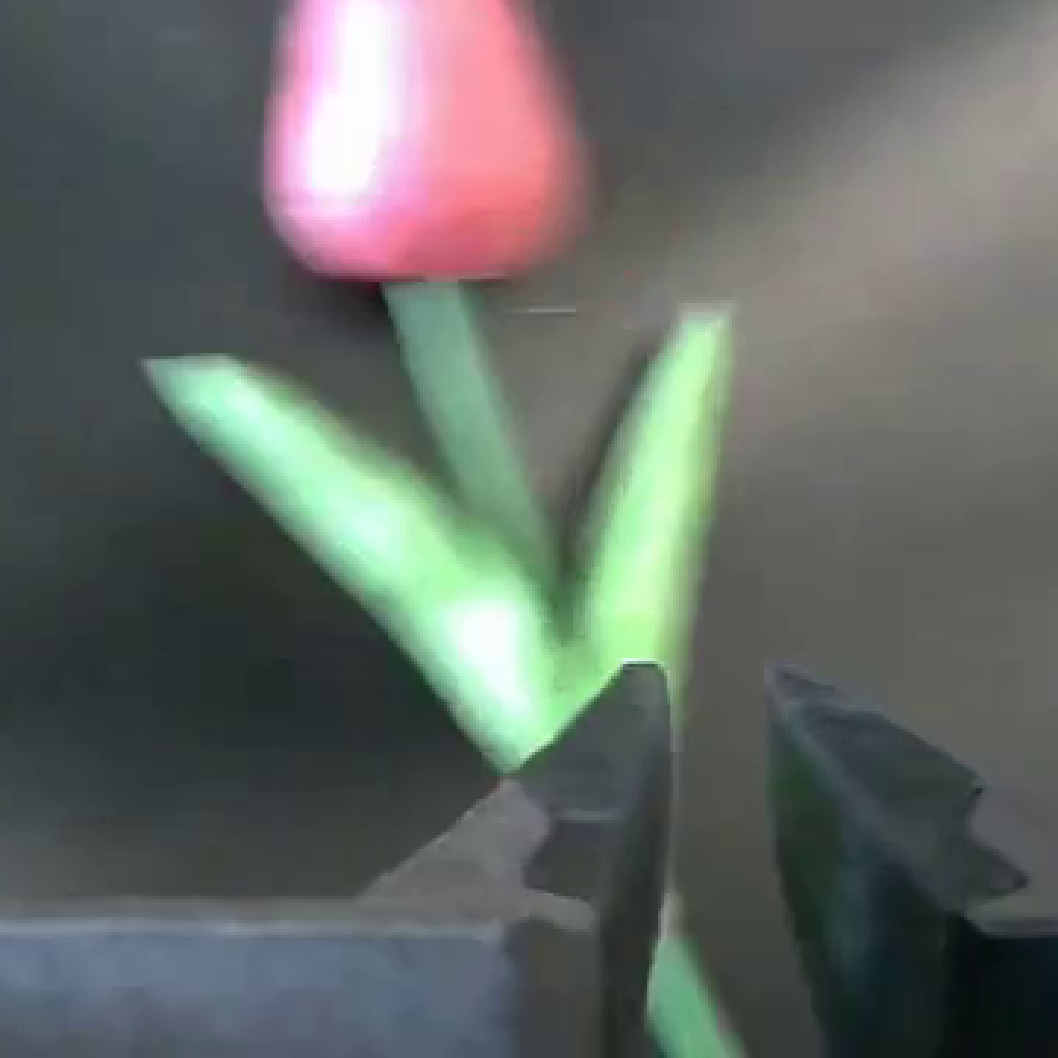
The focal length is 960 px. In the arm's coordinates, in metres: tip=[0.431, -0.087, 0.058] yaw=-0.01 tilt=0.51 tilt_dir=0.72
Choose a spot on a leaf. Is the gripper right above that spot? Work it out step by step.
Leaf: at (430, 574)
Spot straight below the gripper: (565, 644)
Error right in the image ≈ -0.023 m
Error up in the image ≈ 0.013 m
Image right, in the arm's axes = (cos(yaw), sin(yaw)) = (cos(-0.01), sin(-0.01)) = (1.000, -0.010)
Image up, in the arm's axes = (-sin(yaw), cos(yaw)) = (0.010, 1.000)
Move = error right * image right + error up * image up = -0.023 * (1.000, -0.010) + 0.013 * (0.010, 1.000) = (-0.023, 0.013) m
Target = tip + move = (0.431, -0.087) + (-0.023, 0.013) = (0.408, -0.074) m
Length of the move = sqrt((-0.023)^2 + 0.013^2) = 0.026 m
Lined up (within 0.02 m)? 0.026 >= 0.02, so no
